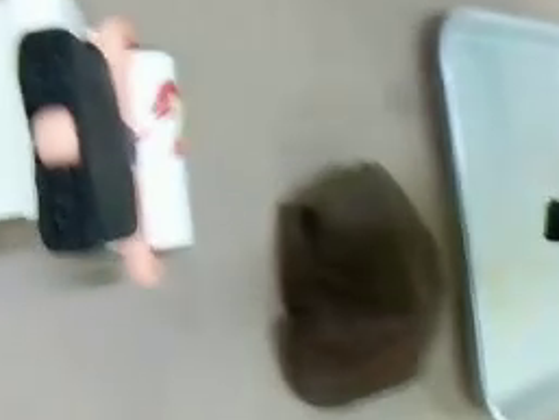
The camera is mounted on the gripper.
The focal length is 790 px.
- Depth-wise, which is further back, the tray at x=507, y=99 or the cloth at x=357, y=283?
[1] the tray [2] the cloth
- 1
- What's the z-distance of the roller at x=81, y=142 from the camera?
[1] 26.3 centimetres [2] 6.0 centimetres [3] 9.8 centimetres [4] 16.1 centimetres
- 1
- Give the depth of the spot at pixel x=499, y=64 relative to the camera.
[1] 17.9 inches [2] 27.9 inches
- 2
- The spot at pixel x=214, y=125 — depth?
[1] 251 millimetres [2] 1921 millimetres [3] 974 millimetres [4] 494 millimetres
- 4
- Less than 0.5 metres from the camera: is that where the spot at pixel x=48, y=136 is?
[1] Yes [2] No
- 1
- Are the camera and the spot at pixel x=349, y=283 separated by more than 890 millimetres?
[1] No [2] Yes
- 1
